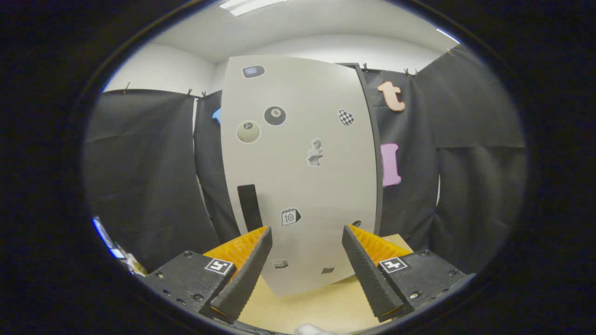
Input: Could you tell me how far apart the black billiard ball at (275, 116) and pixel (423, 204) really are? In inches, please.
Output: My estimate is 47.9 in.
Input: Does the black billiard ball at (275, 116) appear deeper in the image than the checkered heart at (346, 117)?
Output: no
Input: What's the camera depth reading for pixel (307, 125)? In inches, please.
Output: I'd say 11.9 in.
